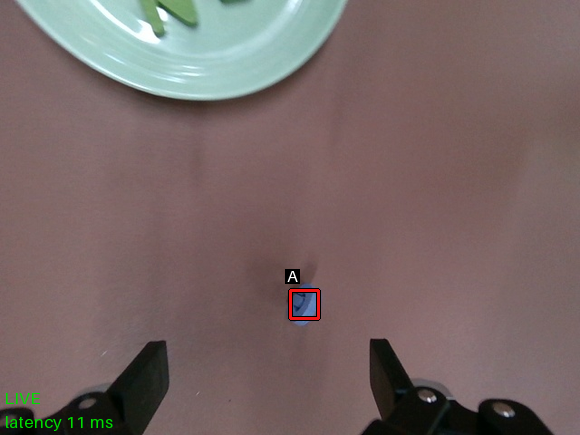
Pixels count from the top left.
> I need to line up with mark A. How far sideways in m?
right 0.020
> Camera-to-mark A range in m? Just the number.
0.255
